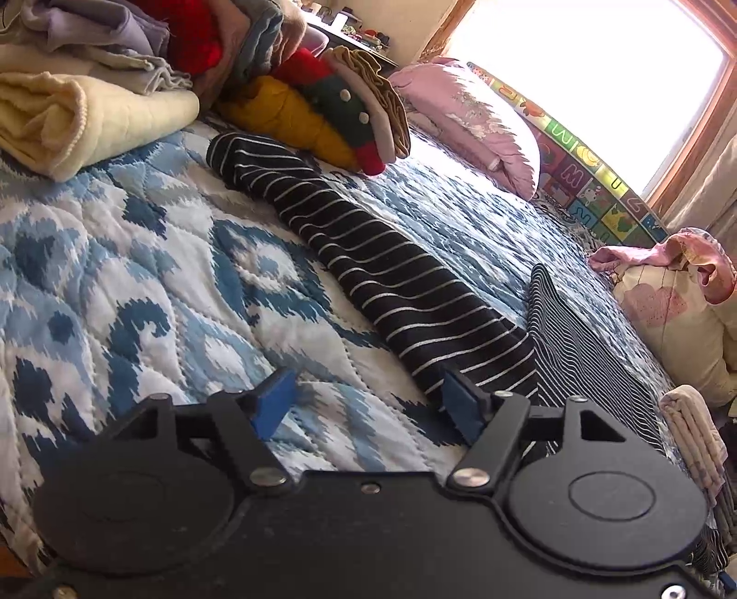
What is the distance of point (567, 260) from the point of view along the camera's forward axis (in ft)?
2.70

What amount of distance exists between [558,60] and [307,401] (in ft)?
6.51

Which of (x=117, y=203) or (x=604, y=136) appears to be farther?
(x=604, y=136)

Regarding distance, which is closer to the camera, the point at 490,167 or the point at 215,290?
the point at 215,290

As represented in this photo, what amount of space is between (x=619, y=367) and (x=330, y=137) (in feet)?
1.71

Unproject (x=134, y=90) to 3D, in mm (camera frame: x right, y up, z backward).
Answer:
(-174, 152, -174)

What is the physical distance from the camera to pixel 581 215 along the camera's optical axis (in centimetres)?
150.4

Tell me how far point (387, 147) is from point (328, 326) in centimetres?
28.0

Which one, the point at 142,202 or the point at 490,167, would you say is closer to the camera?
the point at 142,202

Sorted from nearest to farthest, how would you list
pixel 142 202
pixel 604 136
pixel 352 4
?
pixel 142 202 → pixel 604 136 → pixel 352 4

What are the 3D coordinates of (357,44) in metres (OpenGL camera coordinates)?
(-0.060, 1.129, -1.238)

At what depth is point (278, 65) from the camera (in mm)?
312

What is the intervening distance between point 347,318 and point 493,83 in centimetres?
175.2

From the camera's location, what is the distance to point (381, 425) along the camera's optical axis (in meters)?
0.15

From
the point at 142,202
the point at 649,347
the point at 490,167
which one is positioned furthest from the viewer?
the point at 490,167

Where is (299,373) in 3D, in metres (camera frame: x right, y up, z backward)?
(-0.032, -0.035, -0.150)

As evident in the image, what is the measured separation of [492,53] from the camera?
4.587ft

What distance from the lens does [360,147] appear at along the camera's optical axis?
380 mm

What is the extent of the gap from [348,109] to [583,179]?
1.58 metres

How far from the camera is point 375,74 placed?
0.34 m

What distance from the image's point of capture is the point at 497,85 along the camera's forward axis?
1403mm

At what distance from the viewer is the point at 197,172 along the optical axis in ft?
0.73

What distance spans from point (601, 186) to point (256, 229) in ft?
5.81
